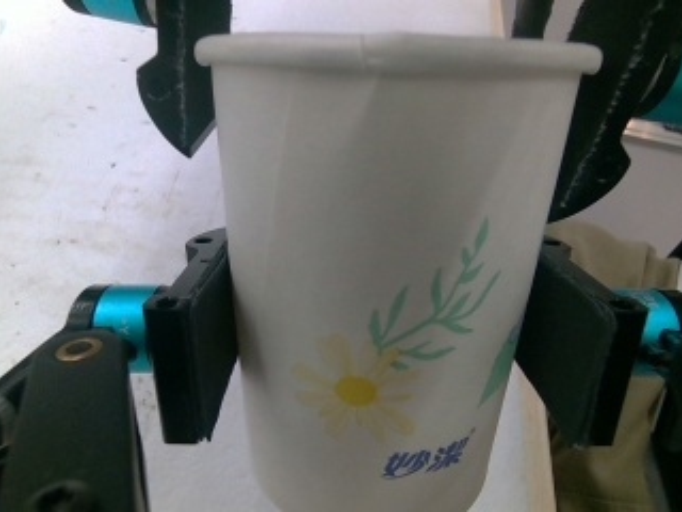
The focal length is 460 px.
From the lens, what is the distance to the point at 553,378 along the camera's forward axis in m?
0.076

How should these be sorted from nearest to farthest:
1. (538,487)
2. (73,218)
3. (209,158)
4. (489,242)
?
(489,242), (538,487), (73,218), (209,158)

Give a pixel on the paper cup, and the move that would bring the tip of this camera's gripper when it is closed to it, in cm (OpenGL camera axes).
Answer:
(359, 278), offset (-0.5, 0.5, 5.6)

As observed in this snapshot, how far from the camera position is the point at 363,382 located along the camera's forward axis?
0.211ft

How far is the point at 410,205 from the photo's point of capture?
0.053m

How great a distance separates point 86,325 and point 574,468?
28.1 centimetres

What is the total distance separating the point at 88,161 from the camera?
22.9 centimetres

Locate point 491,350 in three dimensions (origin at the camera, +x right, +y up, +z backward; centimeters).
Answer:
(2.2, -1.4, -6.8)

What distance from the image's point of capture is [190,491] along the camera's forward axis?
0.160 metres

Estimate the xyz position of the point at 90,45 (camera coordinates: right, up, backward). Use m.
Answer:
(-0.151, 0.127, -0.274)

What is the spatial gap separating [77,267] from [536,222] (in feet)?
0.645

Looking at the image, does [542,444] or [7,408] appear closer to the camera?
[7,408]

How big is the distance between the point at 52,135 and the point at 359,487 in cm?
24.5

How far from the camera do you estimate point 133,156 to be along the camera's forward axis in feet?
0.766

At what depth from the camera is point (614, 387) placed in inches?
2.59

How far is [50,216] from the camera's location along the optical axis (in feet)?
0.694

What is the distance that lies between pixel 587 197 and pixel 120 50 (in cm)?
28.6

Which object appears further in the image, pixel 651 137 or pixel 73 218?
pixel 651 137
